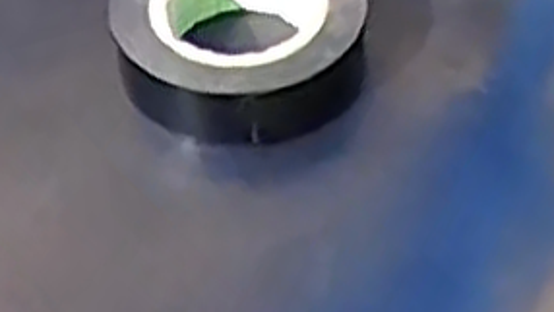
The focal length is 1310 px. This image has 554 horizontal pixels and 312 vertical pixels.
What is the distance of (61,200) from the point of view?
0.934 ft

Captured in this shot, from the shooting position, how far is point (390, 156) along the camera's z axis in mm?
284

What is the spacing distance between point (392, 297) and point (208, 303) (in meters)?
0.038

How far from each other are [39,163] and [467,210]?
0.094 m

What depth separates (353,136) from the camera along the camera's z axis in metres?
0.287

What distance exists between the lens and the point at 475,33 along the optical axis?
1.011 ft

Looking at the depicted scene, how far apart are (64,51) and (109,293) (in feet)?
0.219

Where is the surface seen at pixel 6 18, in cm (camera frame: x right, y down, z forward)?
(-6.5, -3.3, 32.1)

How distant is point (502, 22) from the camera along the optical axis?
1.017 feet

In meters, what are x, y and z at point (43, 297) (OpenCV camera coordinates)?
(-0.047, 0.029, 0.271)

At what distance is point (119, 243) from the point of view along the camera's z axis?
27.7 cm

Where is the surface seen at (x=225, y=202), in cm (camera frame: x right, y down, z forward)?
(-1.1, 1.0, 27.9)

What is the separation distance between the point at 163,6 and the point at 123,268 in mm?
59

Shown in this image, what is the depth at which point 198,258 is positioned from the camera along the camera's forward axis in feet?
0.895

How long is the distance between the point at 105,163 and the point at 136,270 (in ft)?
0.092

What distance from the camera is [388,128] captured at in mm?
289

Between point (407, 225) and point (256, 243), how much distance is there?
3.2 cm

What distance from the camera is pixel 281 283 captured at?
26.8 cm
